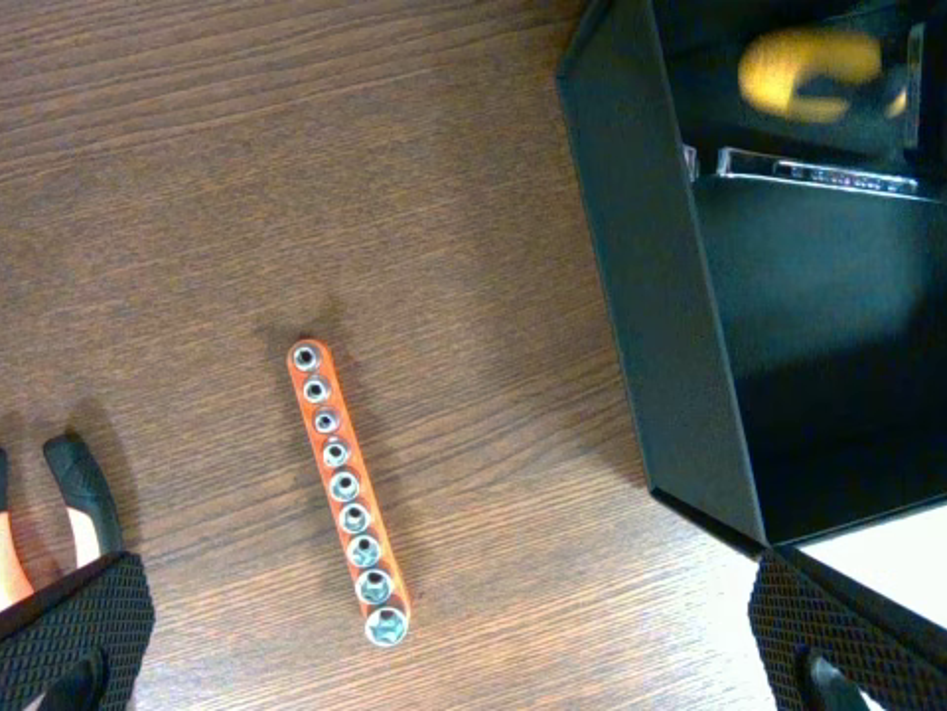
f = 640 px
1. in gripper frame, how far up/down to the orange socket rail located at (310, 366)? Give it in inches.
down 1.5 inches
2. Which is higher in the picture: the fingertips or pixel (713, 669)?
the fingertips
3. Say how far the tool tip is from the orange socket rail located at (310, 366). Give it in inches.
around 6.2 inches
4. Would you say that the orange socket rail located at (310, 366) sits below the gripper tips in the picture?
no
